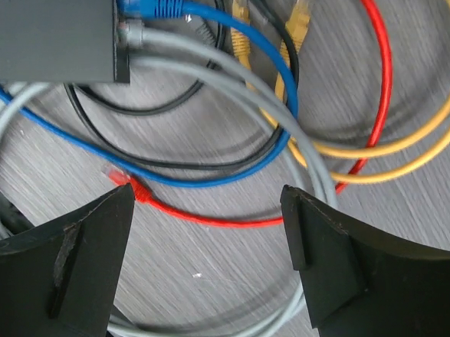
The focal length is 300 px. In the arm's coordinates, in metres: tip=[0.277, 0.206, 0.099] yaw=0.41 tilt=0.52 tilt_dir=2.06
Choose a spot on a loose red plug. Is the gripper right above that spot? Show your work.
Loose red plug: pixel (118, 177)
Spot straight below the gripper: (215, 142)
Gap right in the image ≈ -0.078 m
Gap up in the image ≈ -0.034 m
Image right, in the arm's axes = (cos(yaw), sin(yaw)) = (cos(0.41), sin(0.41)) = (0.917, 0.399)
Image up, in the arm's axes = (-sin(yaw), cos(yaw)) = (-0.399, 0.917)
Move = gap right × image right + gap up × image up = -0.078 × (0.917, 0.399) + (-0.034) × (-0.399, 0.917) = (-0.058, -0.062) m
Goal = tip + move = (0.277, 0.206) + (-0.058, -0.062) = (0.219, 0.144) m
Distance to move = √((-0.058)² + (-0.062)²) = 0.085 m
Lined up (within 0.02 m)? 0.085 ≥ 0.02, so no
